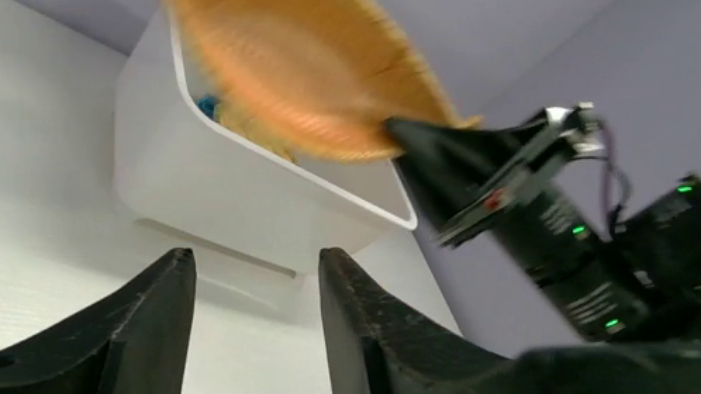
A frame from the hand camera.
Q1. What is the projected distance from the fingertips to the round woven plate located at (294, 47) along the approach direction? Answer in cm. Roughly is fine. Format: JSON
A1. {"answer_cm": 22}

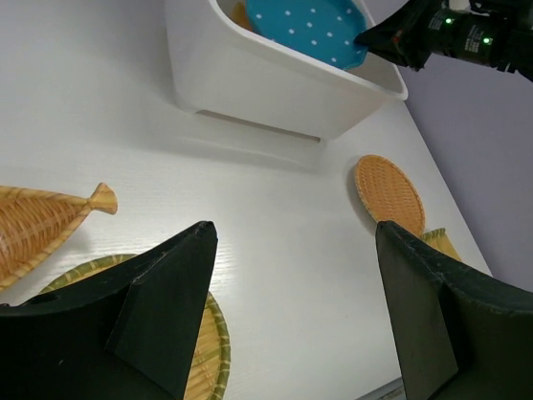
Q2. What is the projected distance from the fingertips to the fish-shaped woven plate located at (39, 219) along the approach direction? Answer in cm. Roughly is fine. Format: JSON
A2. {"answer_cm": 9}

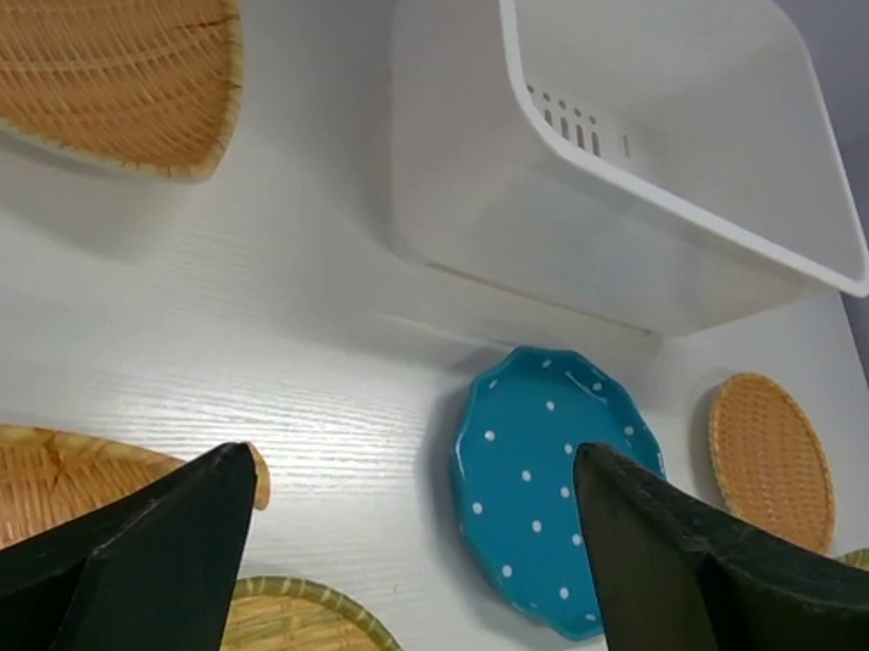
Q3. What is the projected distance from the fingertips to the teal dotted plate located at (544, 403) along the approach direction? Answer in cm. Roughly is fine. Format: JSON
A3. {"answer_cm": 21}

